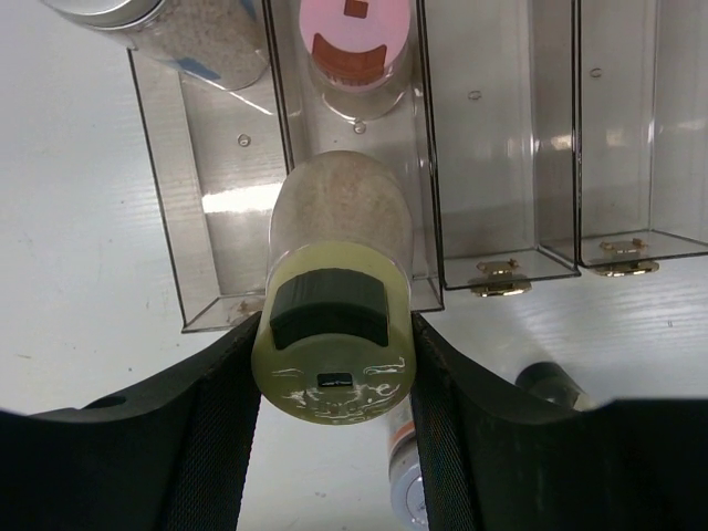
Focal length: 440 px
1. What's the straight distance from the yellow-capped bottle at (337, 278) over to the point at (139, 237)?
That's roughly 25.4 centimeters.
2. How far away from the viewer does the point at (336, 179) sit?
Its depth is about 16.8 centimeters.
3. Say whether the point at (298, 103) is located less than 20 centimeters from the camera that shot this.
No
4. quick q: the yellow-capped bottle at (337, 278) under 4.7 centimeters from the cam?
No
